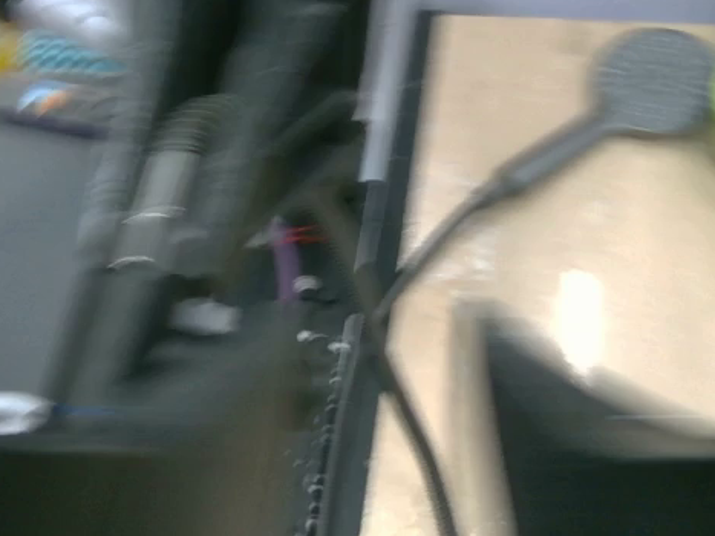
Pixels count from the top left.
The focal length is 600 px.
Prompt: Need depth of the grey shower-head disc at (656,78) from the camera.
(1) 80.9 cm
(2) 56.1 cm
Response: 2

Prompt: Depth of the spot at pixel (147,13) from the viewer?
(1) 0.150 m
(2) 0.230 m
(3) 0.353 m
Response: 1

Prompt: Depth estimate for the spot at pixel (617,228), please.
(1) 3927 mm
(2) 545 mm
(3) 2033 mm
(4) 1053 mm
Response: 2

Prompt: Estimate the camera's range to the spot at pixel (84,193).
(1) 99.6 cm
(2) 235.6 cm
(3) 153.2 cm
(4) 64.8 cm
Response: 4

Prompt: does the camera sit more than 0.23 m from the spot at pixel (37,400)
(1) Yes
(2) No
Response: 1

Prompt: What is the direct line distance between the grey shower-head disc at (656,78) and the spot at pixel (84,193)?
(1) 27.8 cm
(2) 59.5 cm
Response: 2

